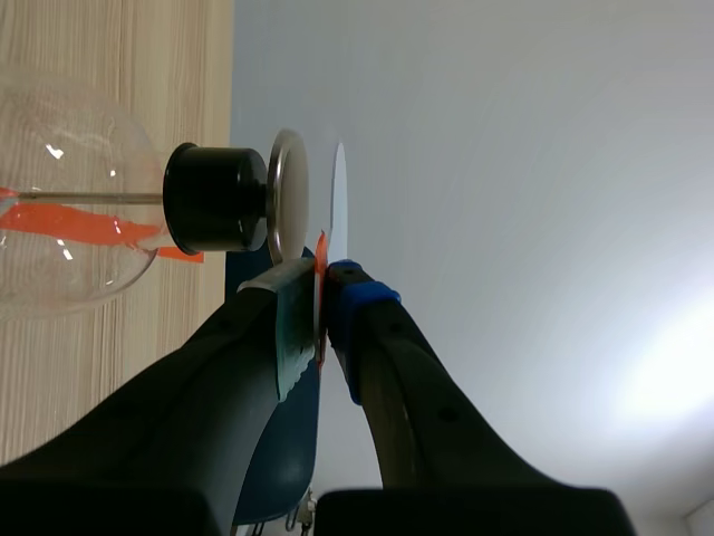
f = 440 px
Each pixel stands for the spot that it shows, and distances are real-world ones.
Q1. Tell me how far it is between the spot at pixel x=219, y=287 and the spot at pixel x=203, y=242. Answer in a sentence.
A1. My estimate is 38.1 cm.

Q2. The spot at pixel x=256, y=164 and the spot at pixel x=60, y=59: which one is nearer to the camera? Answer in a sentence.
A2. It looks like the spot at pixel x=256, y=164 is nearer.

Q3. Quick one: depth of the spot at pixel x=417, y=393? Tell me briefly.
A3. Approximately 7.1 cm.

